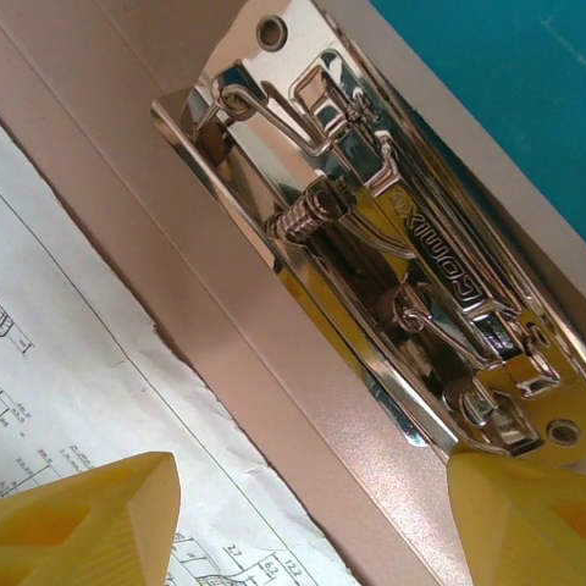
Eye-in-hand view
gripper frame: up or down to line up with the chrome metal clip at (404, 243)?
up
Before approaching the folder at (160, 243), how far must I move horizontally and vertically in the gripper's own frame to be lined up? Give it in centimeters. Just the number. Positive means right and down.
[-3.3, -3.7]
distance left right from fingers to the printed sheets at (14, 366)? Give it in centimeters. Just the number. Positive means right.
-8.7
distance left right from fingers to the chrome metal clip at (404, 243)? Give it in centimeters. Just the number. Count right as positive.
1.5
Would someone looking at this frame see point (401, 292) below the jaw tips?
No
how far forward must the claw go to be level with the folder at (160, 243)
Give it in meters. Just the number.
0.030
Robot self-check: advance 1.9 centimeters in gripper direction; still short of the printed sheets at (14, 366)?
Yes
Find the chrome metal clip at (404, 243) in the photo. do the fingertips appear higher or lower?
Lower
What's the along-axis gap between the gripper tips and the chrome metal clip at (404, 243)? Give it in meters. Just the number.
0.010
